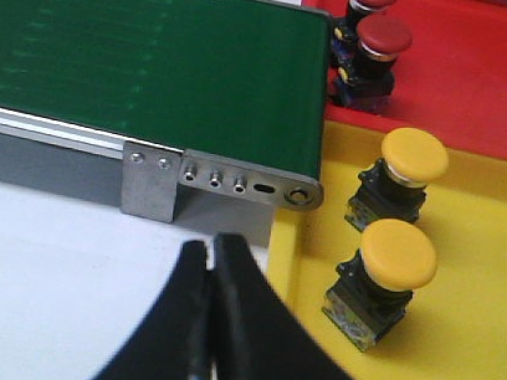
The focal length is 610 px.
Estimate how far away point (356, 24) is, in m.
0.462
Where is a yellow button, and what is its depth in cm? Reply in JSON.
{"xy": [400, 260], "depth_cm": 29.5}
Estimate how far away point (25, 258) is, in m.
0.357
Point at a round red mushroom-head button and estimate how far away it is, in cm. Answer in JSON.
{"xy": [385, 34], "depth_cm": 41.6}
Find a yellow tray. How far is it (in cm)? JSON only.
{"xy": [502, 344], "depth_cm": 35.4}
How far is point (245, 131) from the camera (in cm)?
35.2
